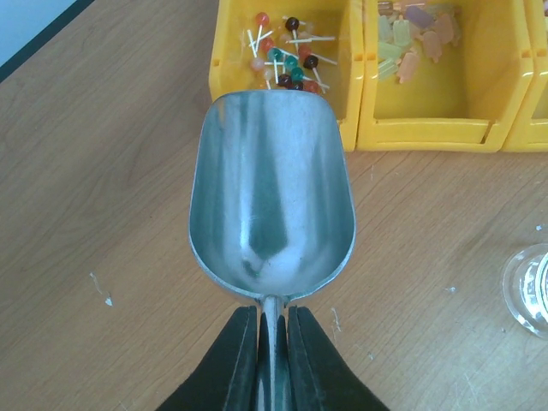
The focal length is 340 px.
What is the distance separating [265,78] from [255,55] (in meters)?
0.027

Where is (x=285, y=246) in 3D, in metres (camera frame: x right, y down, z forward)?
(0.006, 0.016, 0.136)

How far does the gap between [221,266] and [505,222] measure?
0.940 ft

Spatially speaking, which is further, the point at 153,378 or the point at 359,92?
the point at 153,378

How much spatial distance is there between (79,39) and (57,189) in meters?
0.180

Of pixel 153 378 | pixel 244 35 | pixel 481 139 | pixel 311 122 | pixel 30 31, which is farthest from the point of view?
pixel 30 31

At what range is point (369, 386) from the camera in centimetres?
28.1

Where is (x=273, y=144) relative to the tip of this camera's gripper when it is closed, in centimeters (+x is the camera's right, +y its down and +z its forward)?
(0.1, -6.2, 5.4)

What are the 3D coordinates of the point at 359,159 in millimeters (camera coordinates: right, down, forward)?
(85, -46, 322)

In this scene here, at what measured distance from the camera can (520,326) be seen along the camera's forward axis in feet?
0.913

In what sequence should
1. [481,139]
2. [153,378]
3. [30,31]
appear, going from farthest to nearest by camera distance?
[30,31] → [153,378] → [481,139]

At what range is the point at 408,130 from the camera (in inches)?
10.80

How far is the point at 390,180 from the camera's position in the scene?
315mm

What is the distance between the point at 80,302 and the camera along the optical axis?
32.1cm

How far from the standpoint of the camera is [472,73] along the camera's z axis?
12.35 inches

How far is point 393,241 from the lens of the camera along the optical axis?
0.303m

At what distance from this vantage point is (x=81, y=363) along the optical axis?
1.013 feet

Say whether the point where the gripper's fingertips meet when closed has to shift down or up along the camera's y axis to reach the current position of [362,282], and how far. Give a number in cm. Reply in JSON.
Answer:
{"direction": "down", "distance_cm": 3.3}

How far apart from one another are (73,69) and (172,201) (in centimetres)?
20.2

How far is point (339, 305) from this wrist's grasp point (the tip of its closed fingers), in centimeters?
21.7

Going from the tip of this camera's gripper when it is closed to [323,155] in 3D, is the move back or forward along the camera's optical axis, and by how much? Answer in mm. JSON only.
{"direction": "forward", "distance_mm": 49}

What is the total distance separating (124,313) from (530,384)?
35.4 cm

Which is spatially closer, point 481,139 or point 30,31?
point 481,139

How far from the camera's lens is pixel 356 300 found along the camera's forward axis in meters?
0.296

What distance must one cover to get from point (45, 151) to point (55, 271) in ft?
0.432

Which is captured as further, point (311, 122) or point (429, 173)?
point (429, 173)

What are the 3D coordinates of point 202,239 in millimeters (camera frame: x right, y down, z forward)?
(-25, 12, 123)
